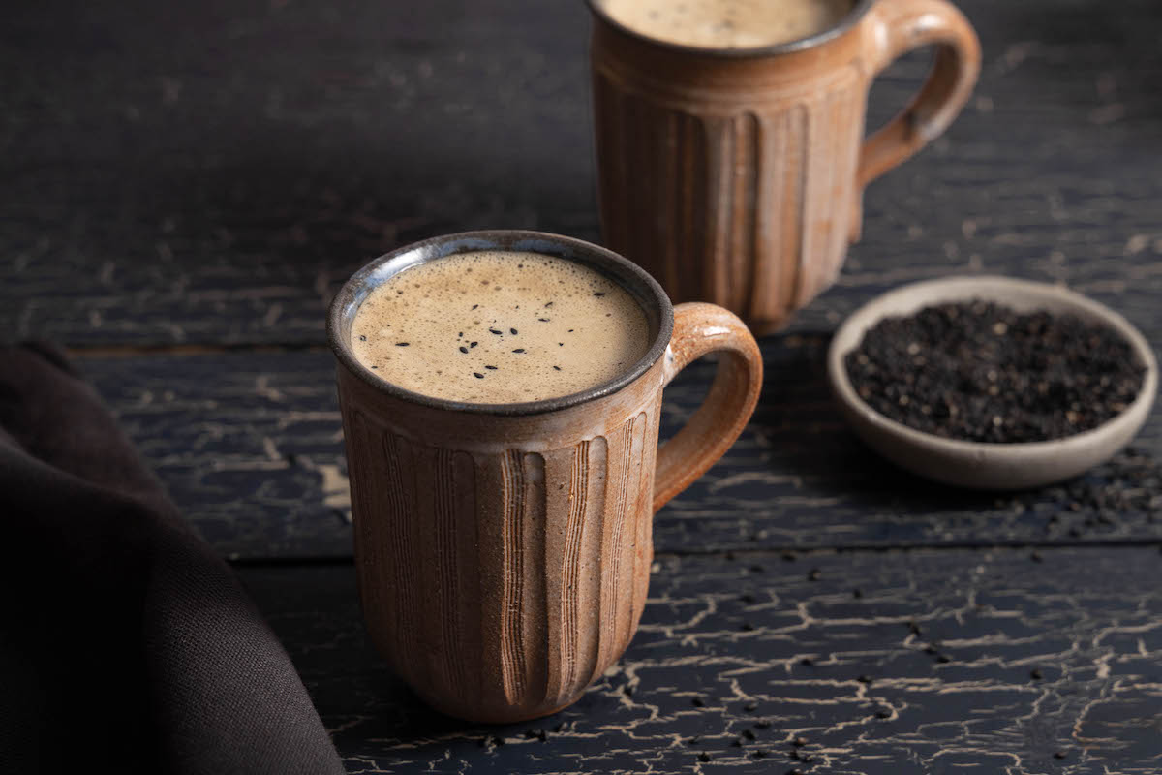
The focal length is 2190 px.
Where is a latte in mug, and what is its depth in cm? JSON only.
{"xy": [500, 329], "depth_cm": 53.3}
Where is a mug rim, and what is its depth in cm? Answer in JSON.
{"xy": [512, 243], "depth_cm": 55.4}
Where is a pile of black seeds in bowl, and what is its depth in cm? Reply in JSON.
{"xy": [993, 372], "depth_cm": 66.1}
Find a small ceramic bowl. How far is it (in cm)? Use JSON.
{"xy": [976, 453], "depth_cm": 61.9}
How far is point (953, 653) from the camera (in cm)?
58.7
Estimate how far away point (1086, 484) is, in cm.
64.5
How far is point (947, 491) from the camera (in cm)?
64.3
